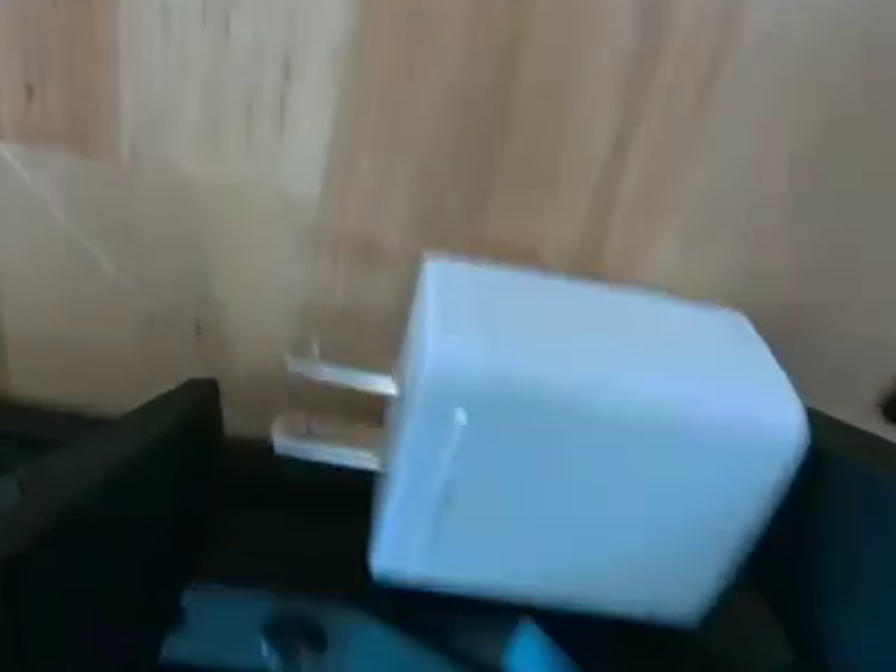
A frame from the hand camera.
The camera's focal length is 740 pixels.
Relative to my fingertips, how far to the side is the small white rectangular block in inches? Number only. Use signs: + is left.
-0.4

